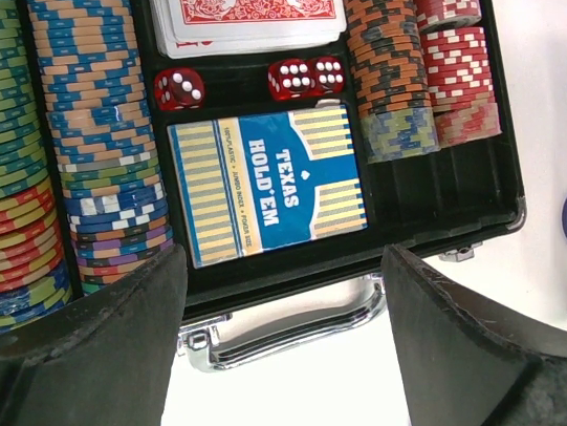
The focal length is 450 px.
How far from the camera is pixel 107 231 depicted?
0.173m

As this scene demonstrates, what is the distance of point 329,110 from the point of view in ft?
0.740

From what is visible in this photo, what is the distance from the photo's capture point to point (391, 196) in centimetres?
25.1

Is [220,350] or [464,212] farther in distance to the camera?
[464,212]

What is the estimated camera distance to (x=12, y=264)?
0.539 ft

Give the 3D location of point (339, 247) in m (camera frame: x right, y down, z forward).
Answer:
(0.028, 0.017, 0.225)

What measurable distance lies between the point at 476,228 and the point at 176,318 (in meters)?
0.177

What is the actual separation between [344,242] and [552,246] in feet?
0.608

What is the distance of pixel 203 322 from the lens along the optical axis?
7.76 inches

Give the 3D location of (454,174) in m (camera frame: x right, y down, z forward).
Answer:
(0.105, -0.023, 0.274)

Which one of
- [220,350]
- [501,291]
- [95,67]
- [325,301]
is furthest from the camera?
[501,291]

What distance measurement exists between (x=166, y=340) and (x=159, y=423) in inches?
0.84

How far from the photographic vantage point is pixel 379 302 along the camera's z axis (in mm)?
252

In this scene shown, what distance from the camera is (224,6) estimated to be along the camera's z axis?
206 millimetres

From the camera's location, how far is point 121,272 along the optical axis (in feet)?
0.572

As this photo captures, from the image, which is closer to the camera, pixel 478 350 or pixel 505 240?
pixel 478 350

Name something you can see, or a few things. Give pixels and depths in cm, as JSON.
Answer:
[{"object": "blue deck", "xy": [273, 184], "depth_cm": 21.5}]

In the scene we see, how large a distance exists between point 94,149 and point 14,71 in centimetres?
4.2
